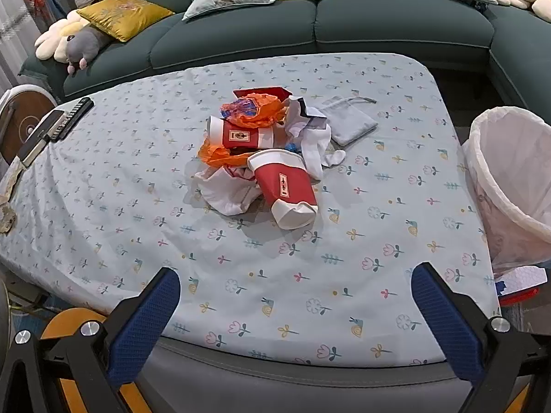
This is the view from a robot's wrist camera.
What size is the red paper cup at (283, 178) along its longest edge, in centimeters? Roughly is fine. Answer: 10
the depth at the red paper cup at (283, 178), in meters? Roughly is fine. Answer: 0.34
